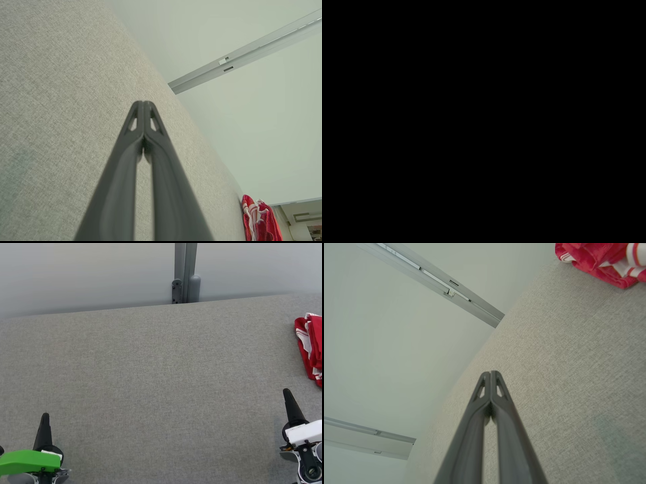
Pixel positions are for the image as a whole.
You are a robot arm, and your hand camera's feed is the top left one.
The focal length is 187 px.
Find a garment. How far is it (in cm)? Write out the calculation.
Pixel: (260, 221)
Endpoints: (243, 220), (274, 216)
Span in pixels = sqrt((274 - 243)^2 + (220 - 216)^2) = 31 px
Real span ≈ 7.5 cm
Depth = focal length * real span / span in pixels = 187 * 7.5 / 31 = 45.2 cm
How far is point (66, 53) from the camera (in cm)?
21.0
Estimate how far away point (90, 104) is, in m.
0.21
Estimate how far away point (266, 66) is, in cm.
67.5
